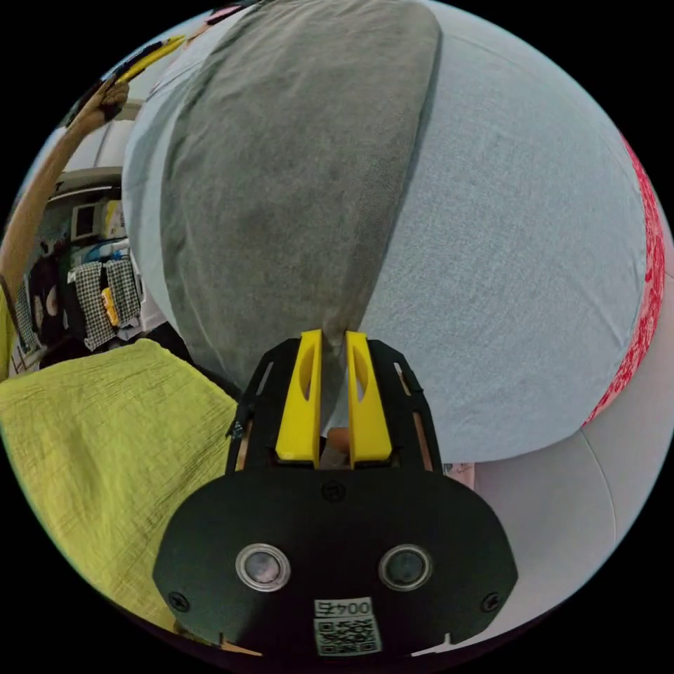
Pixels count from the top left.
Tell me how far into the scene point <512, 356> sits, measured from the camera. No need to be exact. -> Approximately 19 cm.
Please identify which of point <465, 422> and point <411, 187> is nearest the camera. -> Point <411, 187>.
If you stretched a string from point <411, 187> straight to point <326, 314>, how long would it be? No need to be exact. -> Approximately 16 cm.
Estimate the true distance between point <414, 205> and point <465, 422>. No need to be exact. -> Approximately 30 cm.
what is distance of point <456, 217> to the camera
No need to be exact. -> Approximately 15 cm.
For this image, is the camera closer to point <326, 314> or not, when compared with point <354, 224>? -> No.
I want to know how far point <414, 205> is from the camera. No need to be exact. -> Approximately 15 cm.
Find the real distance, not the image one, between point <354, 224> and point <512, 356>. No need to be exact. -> Approximately 25 cm.
